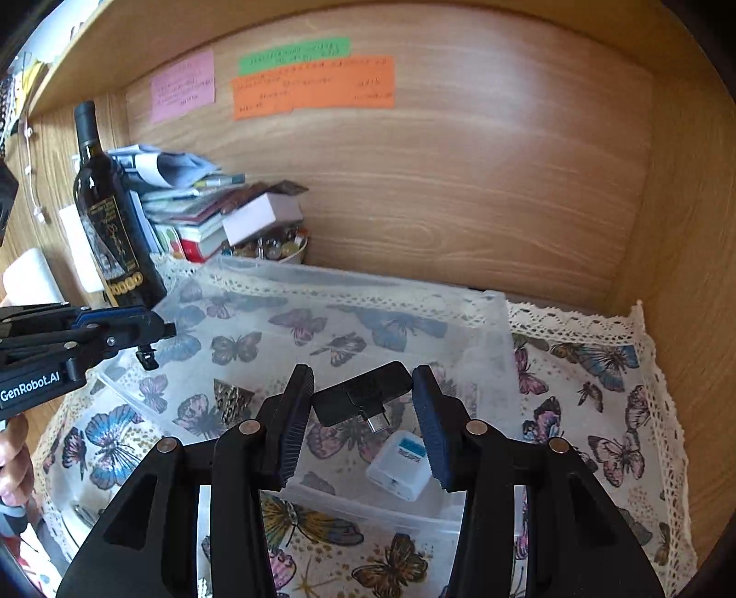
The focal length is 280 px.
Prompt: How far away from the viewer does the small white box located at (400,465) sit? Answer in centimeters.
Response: 13.1

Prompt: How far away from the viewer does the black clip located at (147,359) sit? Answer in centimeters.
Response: 14.2

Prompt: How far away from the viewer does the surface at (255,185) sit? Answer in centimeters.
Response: 28.9

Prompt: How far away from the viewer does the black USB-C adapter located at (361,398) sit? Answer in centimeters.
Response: 11.2

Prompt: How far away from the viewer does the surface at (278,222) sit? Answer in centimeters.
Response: 29.2

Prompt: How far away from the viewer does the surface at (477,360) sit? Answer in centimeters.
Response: 23.4

